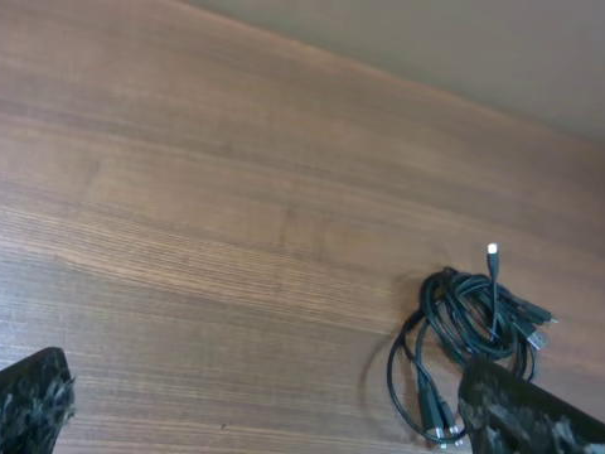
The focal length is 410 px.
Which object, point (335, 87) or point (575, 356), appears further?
point (335, 87)

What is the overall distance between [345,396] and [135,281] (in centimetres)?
17.1

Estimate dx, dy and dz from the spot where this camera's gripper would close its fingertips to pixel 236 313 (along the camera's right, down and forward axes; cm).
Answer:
(-4.0, 2.9, 20.3)

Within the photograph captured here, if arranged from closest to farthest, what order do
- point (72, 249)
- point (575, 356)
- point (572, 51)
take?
1. point (72, 249)
2. point (575, 356)
3. point (572, 51)

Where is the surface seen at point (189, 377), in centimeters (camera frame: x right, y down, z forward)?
(-7.4, 9.8, 26.1)

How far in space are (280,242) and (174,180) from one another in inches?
4.13

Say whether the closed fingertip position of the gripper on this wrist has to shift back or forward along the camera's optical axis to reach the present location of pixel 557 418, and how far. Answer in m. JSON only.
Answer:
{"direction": "back", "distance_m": 0.025}

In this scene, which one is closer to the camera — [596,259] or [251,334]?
[251,334]

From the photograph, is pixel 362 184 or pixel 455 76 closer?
pixel 362 184

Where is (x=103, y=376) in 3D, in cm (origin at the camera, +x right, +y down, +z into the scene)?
(-12.3, 9.2, 24.3)

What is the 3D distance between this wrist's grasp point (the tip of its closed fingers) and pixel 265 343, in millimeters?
205

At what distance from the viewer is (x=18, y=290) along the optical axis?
0.250 meters

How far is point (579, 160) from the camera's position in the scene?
62.5 centimetres

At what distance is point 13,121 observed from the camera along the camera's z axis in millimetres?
317

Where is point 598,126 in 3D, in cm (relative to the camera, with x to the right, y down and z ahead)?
(45.9, -15.6, 67.0)

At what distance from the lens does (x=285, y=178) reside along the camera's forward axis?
0.392 meters

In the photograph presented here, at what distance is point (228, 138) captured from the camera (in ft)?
1.297

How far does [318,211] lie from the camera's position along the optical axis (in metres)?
0.384

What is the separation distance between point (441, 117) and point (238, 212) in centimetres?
34.1

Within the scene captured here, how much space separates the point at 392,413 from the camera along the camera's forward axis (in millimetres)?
300

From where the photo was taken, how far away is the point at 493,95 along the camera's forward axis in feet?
2.051

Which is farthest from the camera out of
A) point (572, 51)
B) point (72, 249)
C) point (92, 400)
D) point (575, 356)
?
point (572, 51)

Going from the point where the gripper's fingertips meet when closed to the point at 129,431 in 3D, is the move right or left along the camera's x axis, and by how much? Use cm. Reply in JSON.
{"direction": "left", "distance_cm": 9.4}

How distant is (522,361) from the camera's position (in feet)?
1.203

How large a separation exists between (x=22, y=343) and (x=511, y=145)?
0.599 meters

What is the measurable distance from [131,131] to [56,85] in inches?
3.30

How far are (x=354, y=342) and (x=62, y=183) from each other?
0.848 ft
